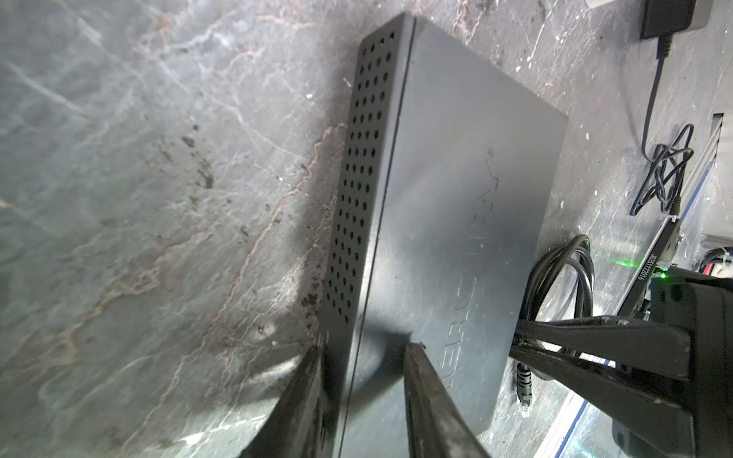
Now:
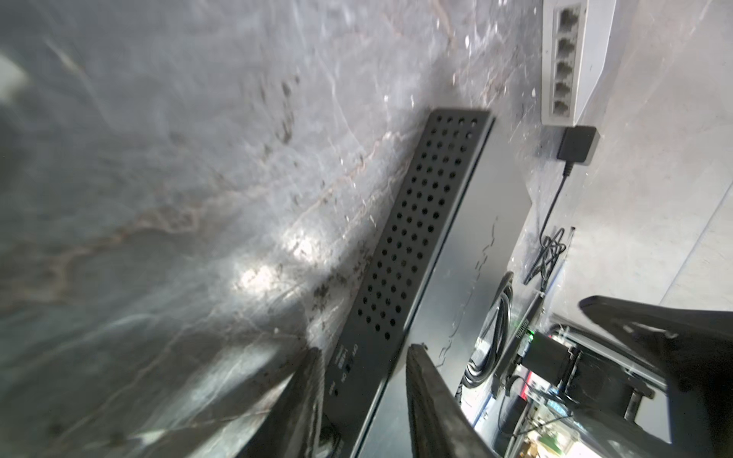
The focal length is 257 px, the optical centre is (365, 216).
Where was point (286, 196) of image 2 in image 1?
[232, 231]
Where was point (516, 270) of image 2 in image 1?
[608, 202]
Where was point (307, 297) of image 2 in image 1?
[295, 309]
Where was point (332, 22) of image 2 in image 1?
[209, 56]
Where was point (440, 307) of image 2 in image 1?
[442, 291]
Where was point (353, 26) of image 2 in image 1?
[235, 47]
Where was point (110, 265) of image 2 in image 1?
[102, 329]
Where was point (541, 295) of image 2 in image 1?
[672, 220]
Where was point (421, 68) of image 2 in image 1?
[344, 42]
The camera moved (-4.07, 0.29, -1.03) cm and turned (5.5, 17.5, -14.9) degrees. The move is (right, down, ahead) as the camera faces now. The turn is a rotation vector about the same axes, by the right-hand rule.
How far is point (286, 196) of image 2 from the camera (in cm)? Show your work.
In image 1: (232, 231)
Lens distortion: small
With the camera's turn undone = (232, 231) rotated by (-5.5, -17.5, 14.9) degrees = (106, 207)
Disparity in x = 106 − 286 = -180 px
Pixels from centre = 106 − 365 = -259 px
Depth = (focal length × move right − pixels from centre × move ahead) ÷ disparity = (257 × (-4.07) − (-259) × (-1.03)) ÷ (-180) = (-1045.99 − 266.77) ÷ (-180) = -1312.76 ÷ (-180) = 7.3 cm
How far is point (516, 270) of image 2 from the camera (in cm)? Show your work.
In image 1: (608, 202)
Lens distortion: small
With the camera's turn undone = (608, 202) rotated by (-5.5, -17.5, 14.9) degrees = (485, 269)
Disparity in x = 485 − 516 = -31 px
Pixels from centre = 485 − 365 = 120 px
Depth = (focal length × move right − pixels from centre × move ahead) ÷ disparity = (257 × (-4.07) − 120 × (-1.03)) ÷ (-31) = (-1045.99 − (-123.6)) ÷ (-31) = -922.39 ÷ (-31) = 29.8 cm
